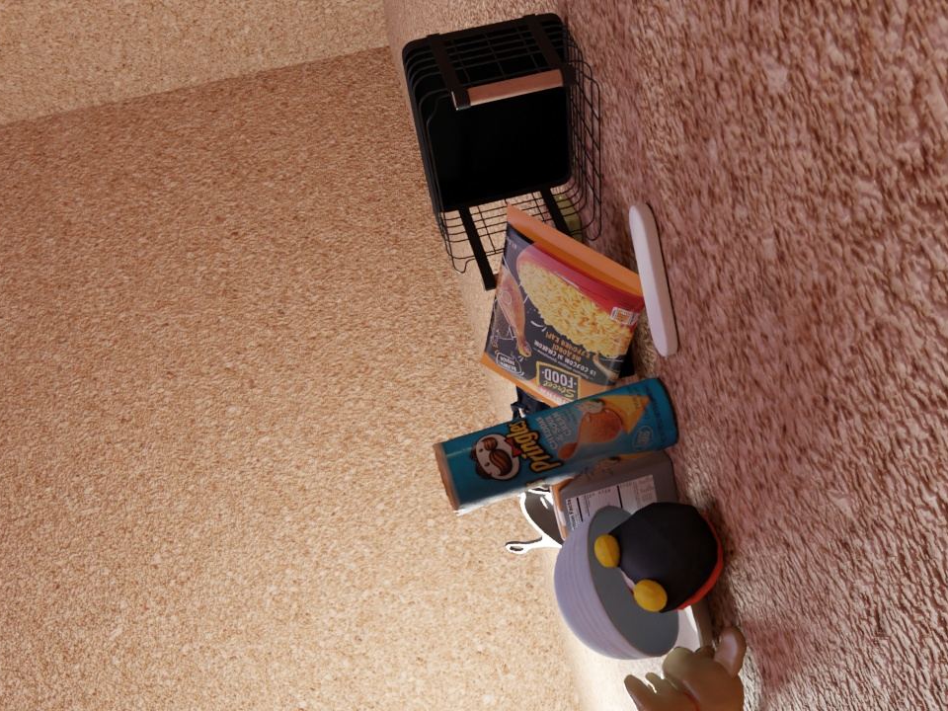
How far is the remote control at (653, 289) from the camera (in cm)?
79.3
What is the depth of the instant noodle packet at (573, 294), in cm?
91.4
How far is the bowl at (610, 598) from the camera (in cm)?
88.1
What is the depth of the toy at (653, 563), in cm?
83.6
